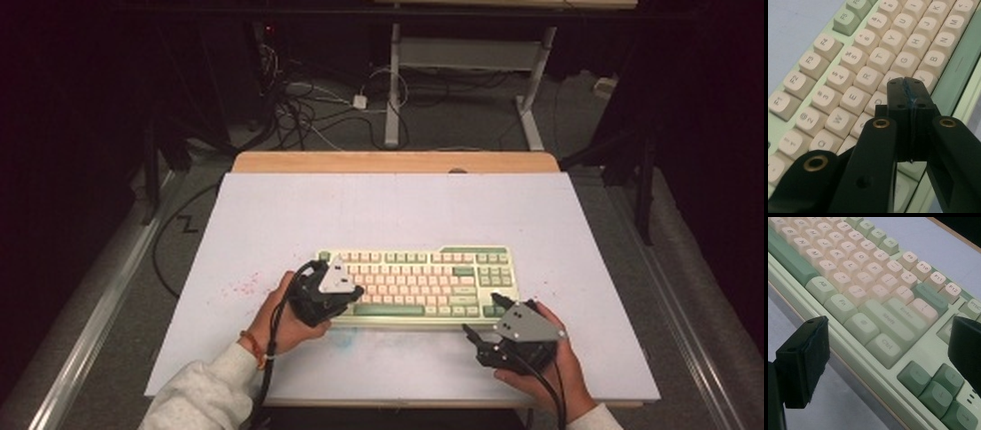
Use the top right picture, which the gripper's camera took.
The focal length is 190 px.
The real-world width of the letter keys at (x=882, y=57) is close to 0.017 m.
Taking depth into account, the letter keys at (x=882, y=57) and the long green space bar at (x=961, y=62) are 0.058 m apart.
